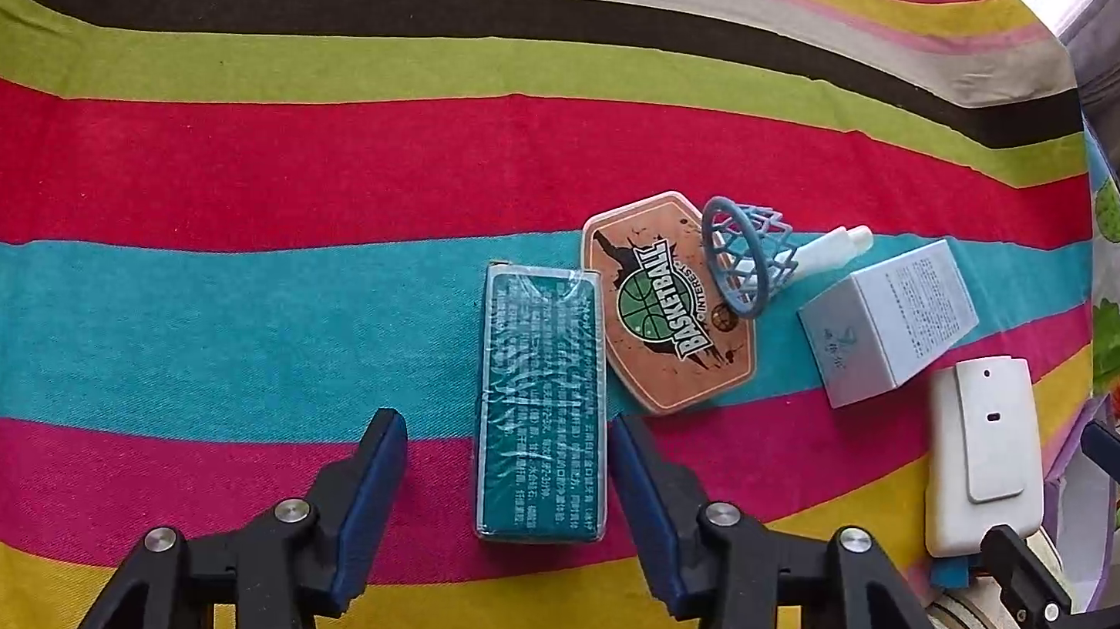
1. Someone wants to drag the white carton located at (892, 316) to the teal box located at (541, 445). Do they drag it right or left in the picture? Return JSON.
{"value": "left"}
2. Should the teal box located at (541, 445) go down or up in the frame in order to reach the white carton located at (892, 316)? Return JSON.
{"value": "up"}
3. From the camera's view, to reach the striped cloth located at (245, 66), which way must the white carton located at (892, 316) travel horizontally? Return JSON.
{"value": "left"}
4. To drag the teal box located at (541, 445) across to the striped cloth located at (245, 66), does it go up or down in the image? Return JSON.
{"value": "up"}
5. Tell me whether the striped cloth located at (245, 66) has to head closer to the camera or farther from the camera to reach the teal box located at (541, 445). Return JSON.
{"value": "closer"}
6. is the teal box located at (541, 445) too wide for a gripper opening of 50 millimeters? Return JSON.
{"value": false}
